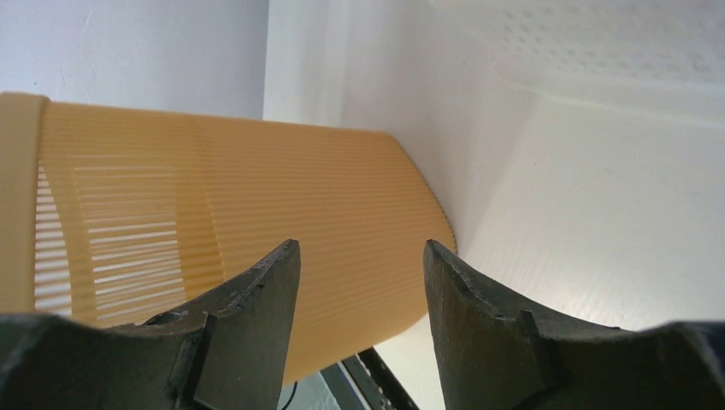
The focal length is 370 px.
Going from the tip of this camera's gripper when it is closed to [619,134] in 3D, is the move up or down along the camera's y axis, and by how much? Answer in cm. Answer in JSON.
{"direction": "up", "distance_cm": 5.8}

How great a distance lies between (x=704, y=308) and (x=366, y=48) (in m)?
0.365

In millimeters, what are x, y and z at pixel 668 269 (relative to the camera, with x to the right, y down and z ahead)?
(163, 35, 196)

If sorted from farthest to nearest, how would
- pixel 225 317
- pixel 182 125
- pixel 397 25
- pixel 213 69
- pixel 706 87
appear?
1. pixel 213 69
2. pixel 397 25
3. pixel 182 125
4. pixel 706 87
5. pixel 225 317

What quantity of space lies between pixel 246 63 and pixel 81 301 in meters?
0.651

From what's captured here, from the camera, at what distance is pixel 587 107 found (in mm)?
223

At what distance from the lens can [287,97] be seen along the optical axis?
0.615 metres

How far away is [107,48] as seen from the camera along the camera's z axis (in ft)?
2.015

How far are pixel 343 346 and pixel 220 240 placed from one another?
118 mm

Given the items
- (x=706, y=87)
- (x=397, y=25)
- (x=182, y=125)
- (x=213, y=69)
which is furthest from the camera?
(x=213, y=69)

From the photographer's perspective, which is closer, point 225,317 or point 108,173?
point 225,317

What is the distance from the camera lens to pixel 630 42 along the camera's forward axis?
183mm

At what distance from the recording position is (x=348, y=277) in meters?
0.262

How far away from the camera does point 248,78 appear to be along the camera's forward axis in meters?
0.755

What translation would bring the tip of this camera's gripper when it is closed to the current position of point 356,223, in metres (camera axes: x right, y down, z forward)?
(-0.006, -0.003, 0.131)

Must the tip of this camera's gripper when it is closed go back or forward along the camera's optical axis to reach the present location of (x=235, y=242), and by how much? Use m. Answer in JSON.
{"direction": "forward", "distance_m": 0.085}

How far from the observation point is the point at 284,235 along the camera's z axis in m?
0.251

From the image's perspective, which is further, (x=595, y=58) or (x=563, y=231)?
(x=563, y=231)

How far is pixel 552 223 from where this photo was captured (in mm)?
249

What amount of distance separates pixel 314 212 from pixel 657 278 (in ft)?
0.698

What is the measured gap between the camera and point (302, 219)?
0.860ft

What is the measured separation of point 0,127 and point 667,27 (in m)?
0.344

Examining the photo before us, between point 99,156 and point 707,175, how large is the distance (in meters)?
0.335

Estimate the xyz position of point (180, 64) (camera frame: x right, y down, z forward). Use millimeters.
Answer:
(-344, -262, 681)

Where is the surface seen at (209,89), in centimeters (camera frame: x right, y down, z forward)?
(-30.9, -23.0, 72.7)

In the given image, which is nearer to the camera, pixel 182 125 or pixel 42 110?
pixel 42 110

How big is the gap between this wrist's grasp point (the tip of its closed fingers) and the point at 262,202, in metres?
0.128
